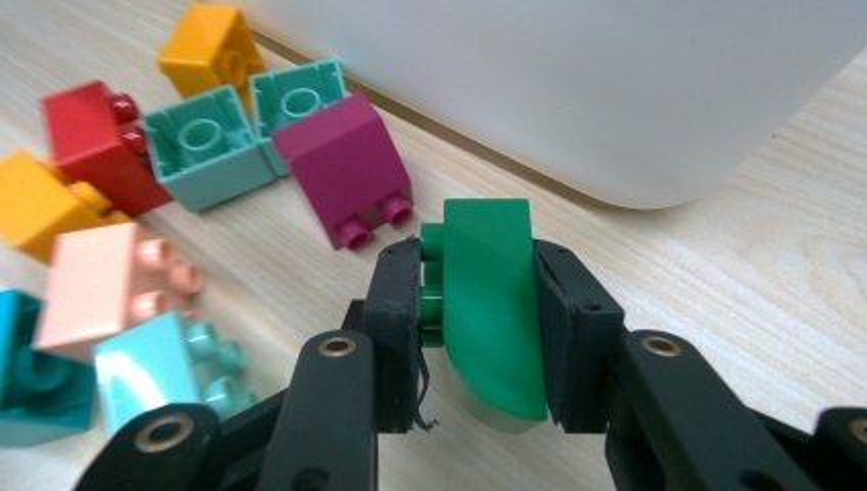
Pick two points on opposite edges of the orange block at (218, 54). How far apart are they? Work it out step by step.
Real span ≈ 3.7 cm
Opposite edges: (168, 40), (265, 68)
Span in pixels = √((265 − 168)² + (68 − 40)²) = 101 px
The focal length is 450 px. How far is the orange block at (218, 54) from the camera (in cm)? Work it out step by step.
Depth = focal length × real span / span in pixels = 450 × 3.7 / 101 = 16.5 cm
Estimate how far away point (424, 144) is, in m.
0.17
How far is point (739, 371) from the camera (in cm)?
12.9
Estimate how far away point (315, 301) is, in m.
0.14
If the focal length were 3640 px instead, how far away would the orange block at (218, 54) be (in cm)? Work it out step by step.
Depth = focal length × real span / span in pixels = 3640 × 3.7 / 101 = 133.3 cm
